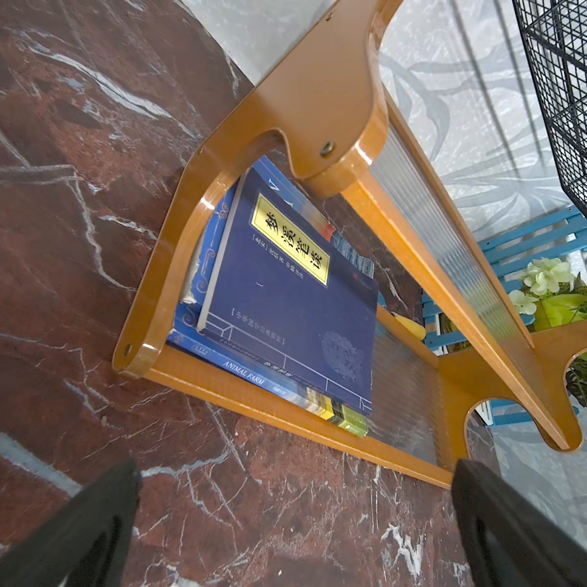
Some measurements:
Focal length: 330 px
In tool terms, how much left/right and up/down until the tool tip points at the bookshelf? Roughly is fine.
1 centimetre right; 9 centimetres up
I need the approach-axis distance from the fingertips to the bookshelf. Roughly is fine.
10 centimetres
